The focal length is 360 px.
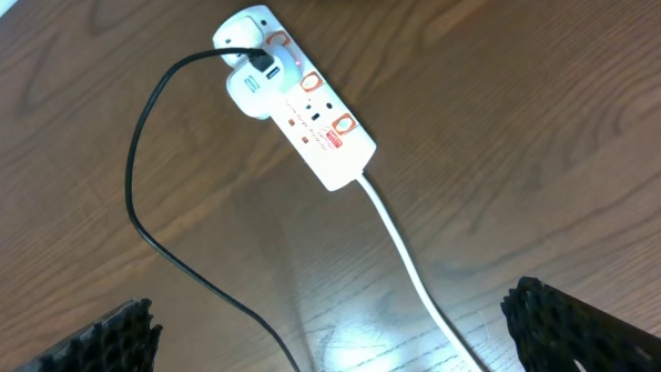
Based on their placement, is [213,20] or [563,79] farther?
[213,20]

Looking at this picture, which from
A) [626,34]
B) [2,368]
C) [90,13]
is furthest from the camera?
[2,368]

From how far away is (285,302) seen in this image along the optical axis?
1.285ft

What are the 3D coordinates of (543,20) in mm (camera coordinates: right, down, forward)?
(207, -161, 356)

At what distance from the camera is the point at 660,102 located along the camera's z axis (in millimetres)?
347

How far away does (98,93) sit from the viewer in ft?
1.334

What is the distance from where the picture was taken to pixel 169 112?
0.398 m

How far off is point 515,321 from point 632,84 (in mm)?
374

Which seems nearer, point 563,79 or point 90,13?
point 563,79

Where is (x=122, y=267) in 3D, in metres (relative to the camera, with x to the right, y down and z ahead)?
(-0.245, 0.095, 0.411)

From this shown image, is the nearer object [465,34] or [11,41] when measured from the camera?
[465,34]

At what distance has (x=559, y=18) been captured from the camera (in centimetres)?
35.5

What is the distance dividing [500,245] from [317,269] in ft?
0.617

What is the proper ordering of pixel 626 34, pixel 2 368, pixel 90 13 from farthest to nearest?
pixel 2 368 → pixel 90 13 → pixel 626 34

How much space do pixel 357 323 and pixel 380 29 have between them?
30.9 centimetres

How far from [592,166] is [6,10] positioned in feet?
2.208

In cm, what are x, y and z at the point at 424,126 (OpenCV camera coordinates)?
(9.5, -6.1, 37.1)

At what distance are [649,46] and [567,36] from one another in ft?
0.233

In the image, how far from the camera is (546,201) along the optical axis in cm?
36.0

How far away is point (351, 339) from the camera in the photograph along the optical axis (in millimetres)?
385

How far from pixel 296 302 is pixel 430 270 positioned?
0.147 m

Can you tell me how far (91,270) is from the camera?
41.6cm

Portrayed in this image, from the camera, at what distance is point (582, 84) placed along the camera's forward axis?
0.354m
